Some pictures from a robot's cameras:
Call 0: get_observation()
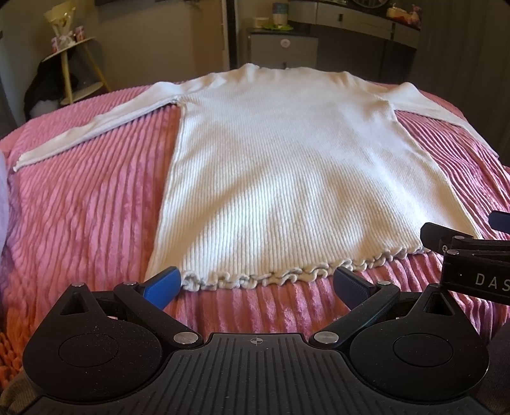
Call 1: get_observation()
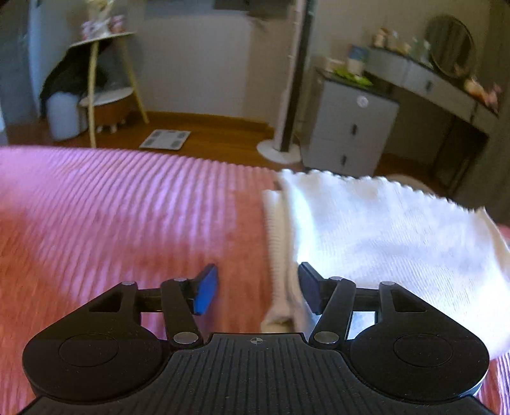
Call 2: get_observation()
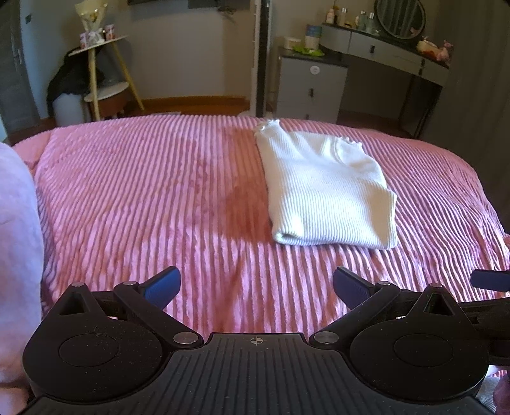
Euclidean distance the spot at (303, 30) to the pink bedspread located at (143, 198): 158 cm
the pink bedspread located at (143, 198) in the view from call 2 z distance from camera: 37 cm
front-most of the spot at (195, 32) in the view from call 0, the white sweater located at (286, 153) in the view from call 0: the white sweater located at (286, 153) in the view from call 0
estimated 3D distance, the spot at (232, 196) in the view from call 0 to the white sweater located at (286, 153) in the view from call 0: 10 cm
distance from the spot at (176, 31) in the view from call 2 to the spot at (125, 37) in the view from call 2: 38 cm
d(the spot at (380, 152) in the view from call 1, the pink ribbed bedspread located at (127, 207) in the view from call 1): 120 cm
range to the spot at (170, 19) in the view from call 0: 124 cm
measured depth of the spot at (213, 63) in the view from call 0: 156 cm
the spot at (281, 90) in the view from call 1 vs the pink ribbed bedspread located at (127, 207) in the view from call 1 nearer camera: the pink ribbed bedspread located at (127, 207) in the view from call 1
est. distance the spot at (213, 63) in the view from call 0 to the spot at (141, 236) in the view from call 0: 177 cm
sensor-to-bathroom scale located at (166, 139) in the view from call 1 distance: 135 cm
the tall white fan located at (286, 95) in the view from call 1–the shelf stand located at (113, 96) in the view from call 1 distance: 109 cm
